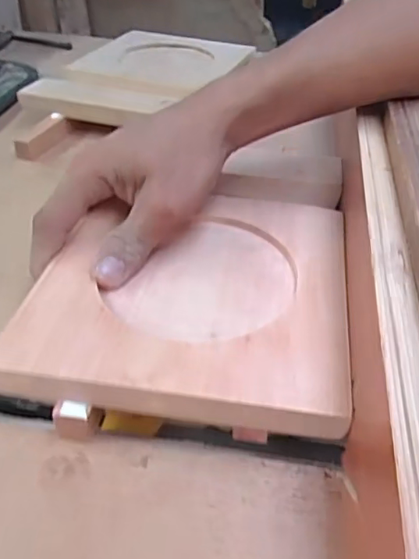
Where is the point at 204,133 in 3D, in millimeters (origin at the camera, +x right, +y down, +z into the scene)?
(-3, -86, 313)

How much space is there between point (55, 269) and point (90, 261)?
2.0 cm

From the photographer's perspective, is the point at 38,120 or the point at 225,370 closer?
the point at 225,370

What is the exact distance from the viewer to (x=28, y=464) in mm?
262

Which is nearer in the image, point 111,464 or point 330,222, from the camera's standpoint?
point 111,464

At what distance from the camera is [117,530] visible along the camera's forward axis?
0.239 metres

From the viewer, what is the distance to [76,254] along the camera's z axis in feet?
1.051

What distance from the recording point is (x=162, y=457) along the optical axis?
0.266m

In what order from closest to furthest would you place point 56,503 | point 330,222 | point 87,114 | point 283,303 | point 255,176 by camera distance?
1. point 56,503
2. point 283,303
3. point 330,222
4. point 255,176
5. point 87,114

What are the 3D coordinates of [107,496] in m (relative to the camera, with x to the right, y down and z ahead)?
(-0.045, 0.095, 0.251)

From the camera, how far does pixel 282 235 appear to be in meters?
0.339

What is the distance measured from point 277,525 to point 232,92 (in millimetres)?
231

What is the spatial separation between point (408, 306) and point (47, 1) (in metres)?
1.644

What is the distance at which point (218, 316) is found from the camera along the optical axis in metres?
0.290

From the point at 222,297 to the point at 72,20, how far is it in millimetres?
1548

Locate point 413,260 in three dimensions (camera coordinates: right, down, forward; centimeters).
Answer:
(9.0, -0.8, 23.4)

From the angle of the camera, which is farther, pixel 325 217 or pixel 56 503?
pixel 325 217

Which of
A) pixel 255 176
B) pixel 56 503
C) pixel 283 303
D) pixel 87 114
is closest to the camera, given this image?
pixel 56 503

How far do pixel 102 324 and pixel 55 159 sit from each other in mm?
265

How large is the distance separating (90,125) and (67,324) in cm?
30.3

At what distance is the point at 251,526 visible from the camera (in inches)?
9.34

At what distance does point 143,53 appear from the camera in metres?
0.639

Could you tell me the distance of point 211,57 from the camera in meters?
0.626
